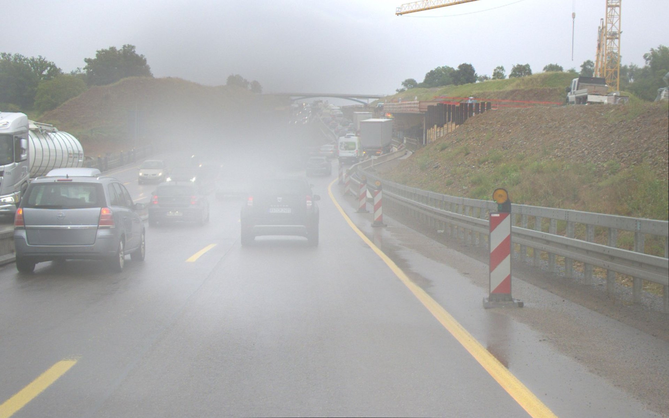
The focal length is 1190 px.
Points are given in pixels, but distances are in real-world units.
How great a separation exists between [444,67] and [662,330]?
4224mm

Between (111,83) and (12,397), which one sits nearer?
(12,397)

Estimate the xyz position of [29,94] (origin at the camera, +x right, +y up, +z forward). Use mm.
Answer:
(-4733, 1706, 18636)

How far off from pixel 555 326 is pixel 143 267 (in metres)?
8.01

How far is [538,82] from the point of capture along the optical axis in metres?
14.9

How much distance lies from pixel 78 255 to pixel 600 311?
8353 millimetres

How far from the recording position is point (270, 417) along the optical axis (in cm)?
796

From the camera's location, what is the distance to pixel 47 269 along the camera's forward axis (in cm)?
1879

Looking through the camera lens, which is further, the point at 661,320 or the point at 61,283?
the point at 61,283

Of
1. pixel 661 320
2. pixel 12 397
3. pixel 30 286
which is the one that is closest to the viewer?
pixel 12 397

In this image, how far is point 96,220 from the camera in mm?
18801

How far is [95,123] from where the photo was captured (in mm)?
18835

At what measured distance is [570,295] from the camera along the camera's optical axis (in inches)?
672

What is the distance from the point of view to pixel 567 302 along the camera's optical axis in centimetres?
1494

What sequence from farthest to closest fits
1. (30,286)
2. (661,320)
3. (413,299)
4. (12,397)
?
(30,286) > (413,299) > (661,320) > (12,397)

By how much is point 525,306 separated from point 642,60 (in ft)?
10.9

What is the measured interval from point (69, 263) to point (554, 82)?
8352mm

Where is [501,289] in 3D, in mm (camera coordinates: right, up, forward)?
(2107, -1057, 14885)

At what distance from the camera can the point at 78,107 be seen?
1875cm

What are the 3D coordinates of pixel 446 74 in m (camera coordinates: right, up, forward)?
(1.45, 1.64, 15.15)

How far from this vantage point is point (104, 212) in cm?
1883

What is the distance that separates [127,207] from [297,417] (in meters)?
11.4
